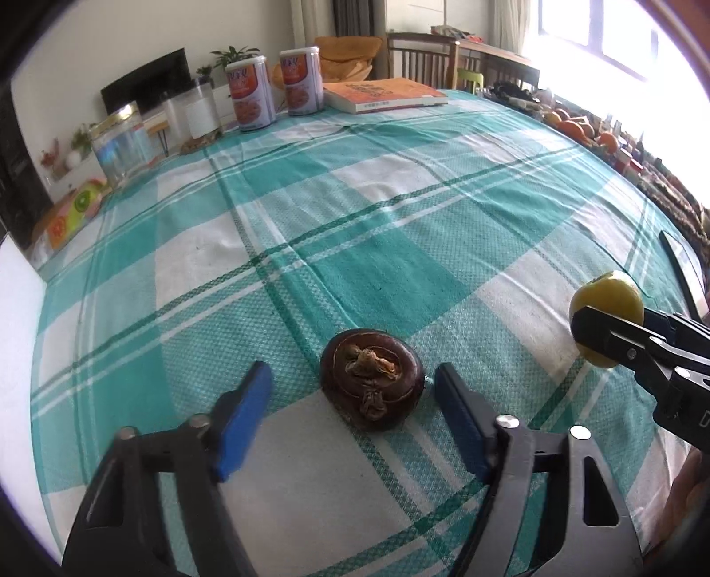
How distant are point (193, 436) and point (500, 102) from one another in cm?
93.0

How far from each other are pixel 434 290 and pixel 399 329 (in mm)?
34

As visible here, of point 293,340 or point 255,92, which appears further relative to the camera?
point 255,92

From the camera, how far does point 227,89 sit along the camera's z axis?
1769 millimetres

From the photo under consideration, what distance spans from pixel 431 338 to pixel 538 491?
100mm

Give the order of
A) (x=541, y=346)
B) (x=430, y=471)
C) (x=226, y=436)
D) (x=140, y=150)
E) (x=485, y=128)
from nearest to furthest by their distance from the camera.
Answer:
(x=226, y=436), (x=430, y=471), (x=541, y=346), (x=140, y=150), (x=485, y=128)

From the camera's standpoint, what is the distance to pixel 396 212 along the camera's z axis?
0.648ft

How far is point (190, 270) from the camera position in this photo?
0.570 feet

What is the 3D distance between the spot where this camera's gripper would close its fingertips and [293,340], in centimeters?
3.2

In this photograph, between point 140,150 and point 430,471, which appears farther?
point 140,150

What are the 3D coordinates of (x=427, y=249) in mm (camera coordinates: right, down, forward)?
(50, -29, 173)

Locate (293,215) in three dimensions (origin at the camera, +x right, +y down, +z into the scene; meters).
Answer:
(-0.044, -0.060, 0.201)

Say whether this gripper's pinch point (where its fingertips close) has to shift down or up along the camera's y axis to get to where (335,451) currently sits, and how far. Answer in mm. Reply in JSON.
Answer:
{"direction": "down", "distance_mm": 32}

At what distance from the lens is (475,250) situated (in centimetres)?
17.3

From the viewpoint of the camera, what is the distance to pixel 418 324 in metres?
0.140

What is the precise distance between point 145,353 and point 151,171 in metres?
0.331

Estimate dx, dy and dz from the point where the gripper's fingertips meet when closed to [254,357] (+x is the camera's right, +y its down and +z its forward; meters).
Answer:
(-0.050, -0.002, 0.002)

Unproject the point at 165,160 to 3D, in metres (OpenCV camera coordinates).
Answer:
(-0.304, -0.218, 0.332)

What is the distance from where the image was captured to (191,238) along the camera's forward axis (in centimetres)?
19.6

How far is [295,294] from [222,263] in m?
0.064

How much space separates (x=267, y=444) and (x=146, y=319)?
0.123 m

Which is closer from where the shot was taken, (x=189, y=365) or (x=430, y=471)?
(x=430, y=471)

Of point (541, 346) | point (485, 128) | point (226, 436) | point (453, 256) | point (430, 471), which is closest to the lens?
point (226, 436)

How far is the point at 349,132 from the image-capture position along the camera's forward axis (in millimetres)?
306

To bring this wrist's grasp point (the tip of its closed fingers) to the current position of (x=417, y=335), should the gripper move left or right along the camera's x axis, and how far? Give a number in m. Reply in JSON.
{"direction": "right", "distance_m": 0.034}

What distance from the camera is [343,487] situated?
0.306 ft

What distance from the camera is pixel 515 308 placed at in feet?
0.465
